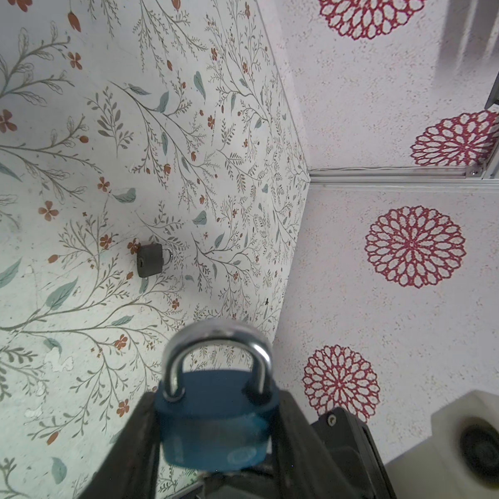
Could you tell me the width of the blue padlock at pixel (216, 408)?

3.6 centimetres

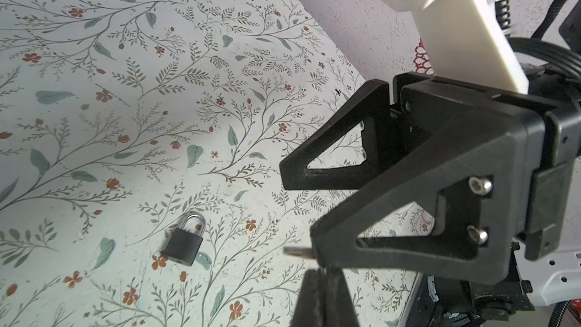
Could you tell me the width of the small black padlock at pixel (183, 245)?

3.3 centimetres

